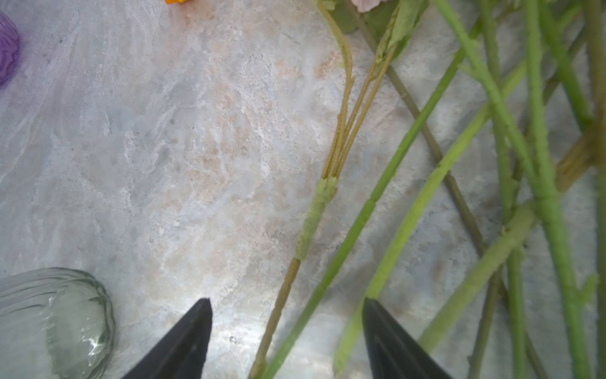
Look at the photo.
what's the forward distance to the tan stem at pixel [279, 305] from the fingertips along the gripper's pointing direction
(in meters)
0.033 m
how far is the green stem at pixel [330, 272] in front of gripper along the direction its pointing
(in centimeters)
3.7 cm
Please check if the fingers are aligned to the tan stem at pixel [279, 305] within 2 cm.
no
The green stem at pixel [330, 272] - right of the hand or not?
yes
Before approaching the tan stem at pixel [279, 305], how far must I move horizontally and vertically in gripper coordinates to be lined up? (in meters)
left: 0.008 m, down: 0.042 m
